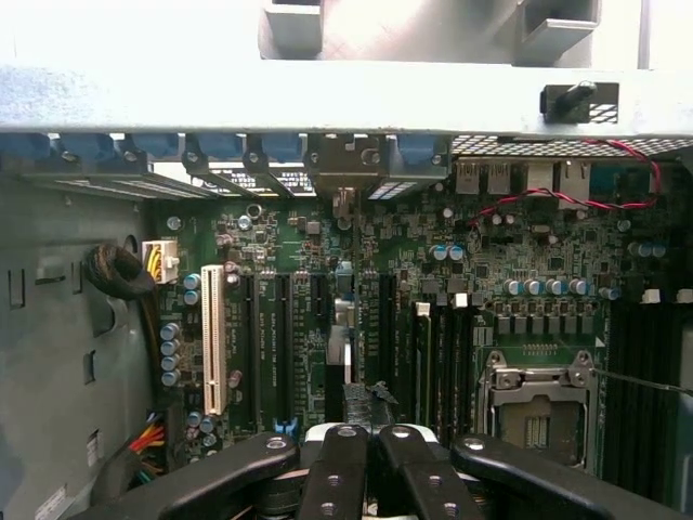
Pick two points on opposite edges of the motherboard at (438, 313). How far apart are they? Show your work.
Physical size ≈ 27.4 cm
Endpoints: (161, 304), (609, 319)
Size in pixels = sqrt((609 - 161)^2 + (319 - 304)^2) = 448 px
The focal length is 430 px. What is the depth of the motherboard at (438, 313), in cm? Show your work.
Depth = focal length * physical size / size in pixels = 430 * 27.4 / 448 = 26.3 cm
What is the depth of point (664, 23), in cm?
26.9
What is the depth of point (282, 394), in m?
0.258
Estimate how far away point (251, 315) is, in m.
0.252
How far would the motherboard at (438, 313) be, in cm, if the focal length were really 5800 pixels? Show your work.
Depth = focal length * physical size / size in pixels = 5800 * 27.4 / 448 = 354.7 cm
